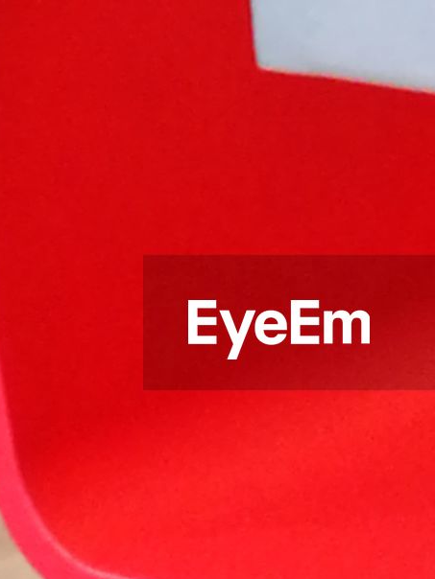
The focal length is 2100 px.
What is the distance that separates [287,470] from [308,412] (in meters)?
0.05

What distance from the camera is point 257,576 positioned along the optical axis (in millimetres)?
741

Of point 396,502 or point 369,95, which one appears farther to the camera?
point 369,95

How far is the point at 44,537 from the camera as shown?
0.78 m

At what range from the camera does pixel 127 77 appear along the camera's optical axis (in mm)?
834

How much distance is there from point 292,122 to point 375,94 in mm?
58

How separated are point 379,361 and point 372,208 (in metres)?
0.07

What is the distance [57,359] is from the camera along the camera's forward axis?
799 millimetres

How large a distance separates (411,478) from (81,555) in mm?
140

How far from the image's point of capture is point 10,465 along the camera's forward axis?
781 mm

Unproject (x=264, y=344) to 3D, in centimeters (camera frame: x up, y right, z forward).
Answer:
(-2, 2, 92)

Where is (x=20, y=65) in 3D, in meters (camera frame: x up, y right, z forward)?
(0.08, -0.07, 0.78)

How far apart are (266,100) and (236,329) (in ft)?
0.33

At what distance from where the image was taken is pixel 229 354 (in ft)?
2.95

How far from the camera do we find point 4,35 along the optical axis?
0.77 meters

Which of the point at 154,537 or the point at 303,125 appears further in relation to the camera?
the point at 303,125

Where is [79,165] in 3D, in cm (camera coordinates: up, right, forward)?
(5, -5, 81)

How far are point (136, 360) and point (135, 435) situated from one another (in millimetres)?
30

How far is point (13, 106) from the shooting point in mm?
774

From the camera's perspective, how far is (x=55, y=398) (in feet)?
2.62
